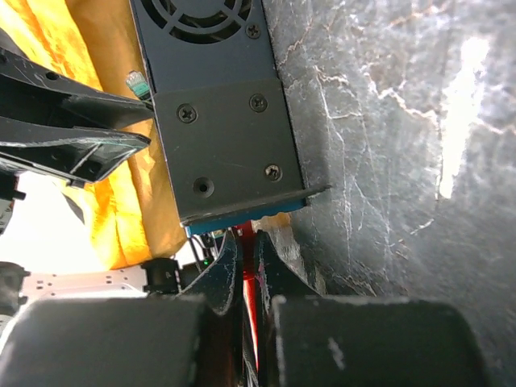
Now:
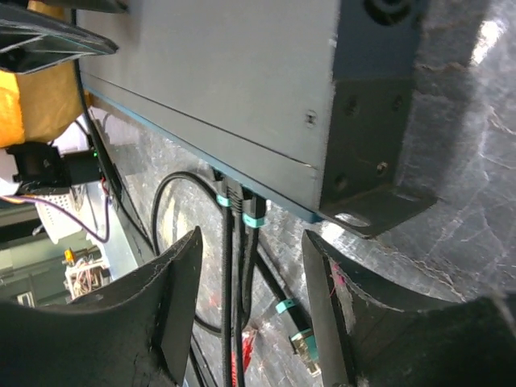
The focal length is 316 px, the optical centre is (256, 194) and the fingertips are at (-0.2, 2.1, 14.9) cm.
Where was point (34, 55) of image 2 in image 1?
[104, 165]
